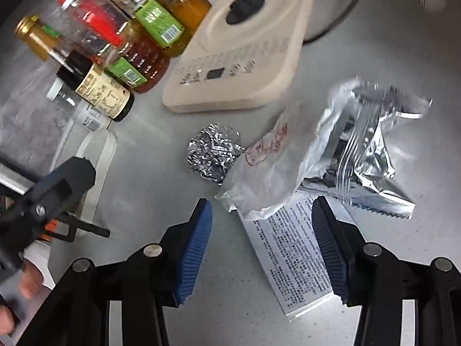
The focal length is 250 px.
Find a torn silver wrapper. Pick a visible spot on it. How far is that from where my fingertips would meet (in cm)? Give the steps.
Where the fingertips would meet: pixel (262, 206), depth: about 12.9 cm
Torn silver wrapper: pixel (213, 151), depth: about 19.4 cm
Ahead = object depth - fingertip depth = 19.4 - 12.9 = 6.5 cm
Right of the fingertips: about -3.7 cm
Down from the fingertips: about -2.6 cm
Distance = sqrt(ahead^2 + right^2 + down^2) = sqrt(6.5^2 + (-3.7)^2 + (-2.6)^2) = 7.9 cm
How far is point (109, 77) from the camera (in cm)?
35.3
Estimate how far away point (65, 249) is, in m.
0.309
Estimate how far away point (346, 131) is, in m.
0.129
